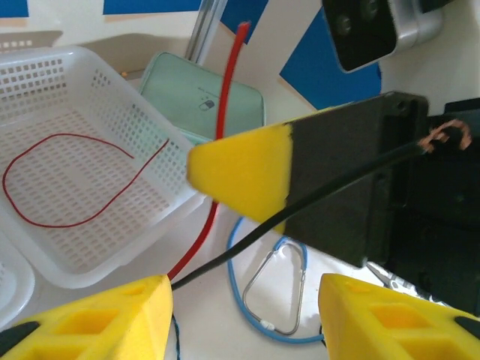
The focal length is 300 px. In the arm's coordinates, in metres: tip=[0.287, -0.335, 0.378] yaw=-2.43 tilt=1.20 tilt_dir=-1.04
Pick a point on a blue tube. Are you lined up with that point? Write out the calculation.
Blue tube: pixel (271, 334)
Where the gripper would land if lowered vertically: below the image
Gap right in the image ≈ 0.204 m
Gap up in the image ≈ 0.080 m
Image right, in the arm's axes = (cos(yaw), sin(yaw)) = (cos(-2.43), sin(-2.43)) = (-0.757, -0.653)
Image up, in the arm's axes = (-sin(yaw), cos(yaw)) = (0.653, -0.757)
Move = gap right * image right + gap up * image up = 0.204 * (-0.757, -0.653) + 0.080 * (0.653, -0.757) = (-0.102, -0.194) m
Goal = tip + move = (0.287, -0.335) + (-0.102, -0.194) = (0.185, -0.529) m
Distance to move = sqrt((-0.102)^2 + (-0.194)^2) = 0.219 m
Lined up (within 0.02 m)? 0.219 >= 0.02, so no
